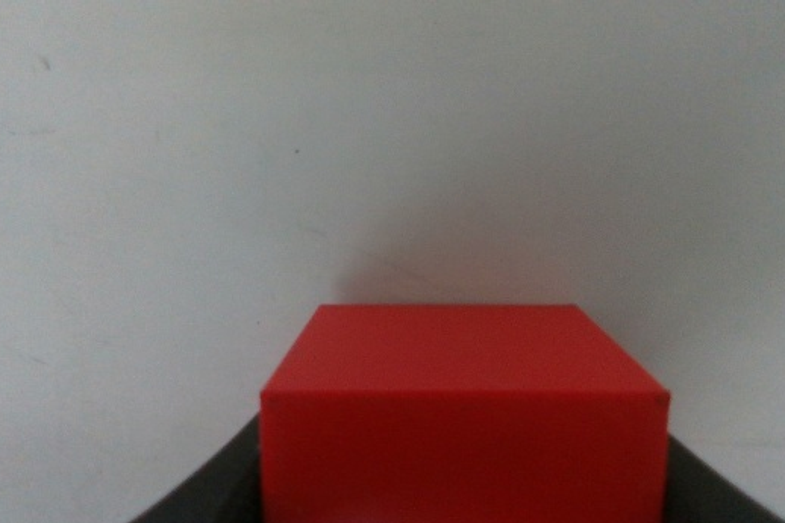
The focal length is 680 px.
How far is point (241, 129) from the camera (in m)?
0.130
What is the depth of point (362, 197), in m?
0.130
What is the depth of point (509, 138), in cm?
12.7
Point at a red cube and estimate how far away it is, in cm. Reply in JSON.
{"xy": [464, 419], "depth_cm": 8.1}
